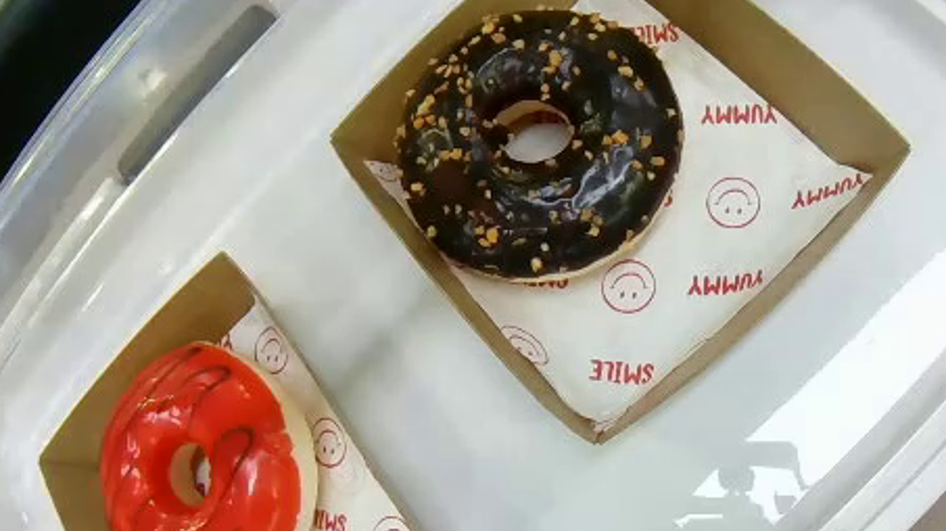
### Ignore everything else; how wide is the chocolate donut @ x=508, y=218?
9.1 centimeters

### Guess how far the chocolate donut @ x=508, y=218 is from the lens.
23.1 centimeters

